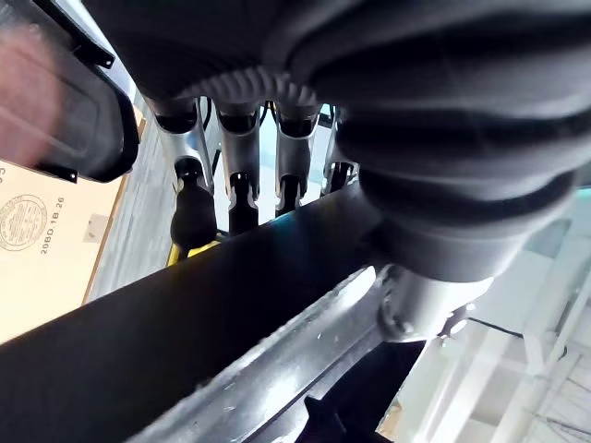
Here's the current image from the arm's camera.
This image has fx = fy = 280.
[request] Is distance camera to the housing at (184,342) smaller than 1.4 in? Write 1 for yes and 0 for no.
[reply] 0
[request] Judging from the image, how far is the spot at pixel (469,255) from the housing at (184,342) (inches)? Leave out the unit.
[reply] 3.3
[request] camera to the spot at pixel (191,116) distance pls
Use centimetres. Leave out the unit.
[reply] 12.0
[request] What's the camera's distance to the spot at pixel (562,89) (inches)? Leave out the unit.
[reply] 2.0
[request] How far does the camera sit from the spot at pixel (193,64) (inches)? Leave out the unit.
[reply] 2.9
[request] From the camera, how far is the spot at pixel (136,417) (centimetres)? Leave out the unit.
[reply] 5.8
